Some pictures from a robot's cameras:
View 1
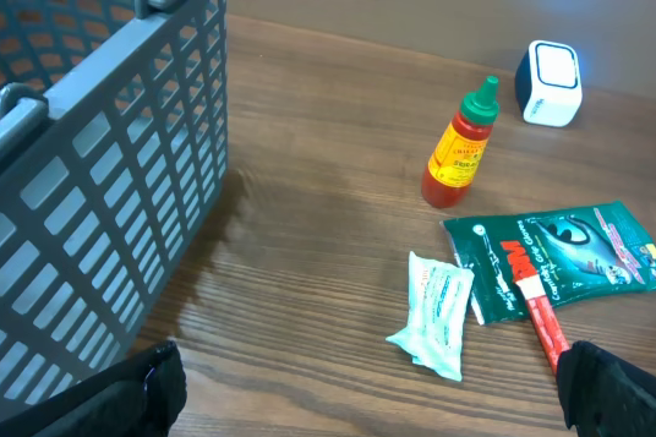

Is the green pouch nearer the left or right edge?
right

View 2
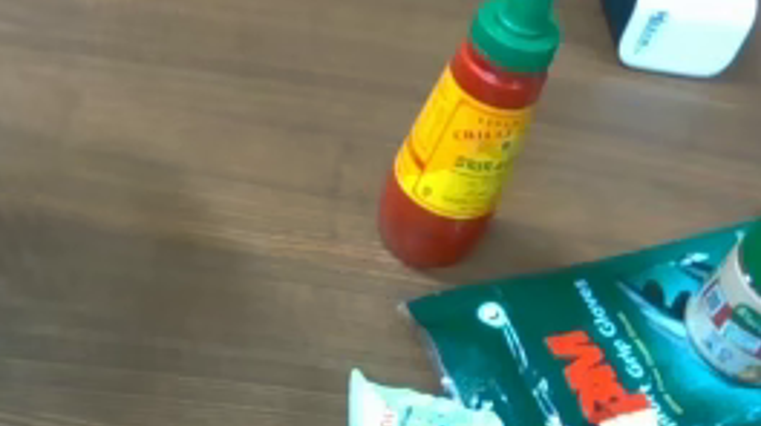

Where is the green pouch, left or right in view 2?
right

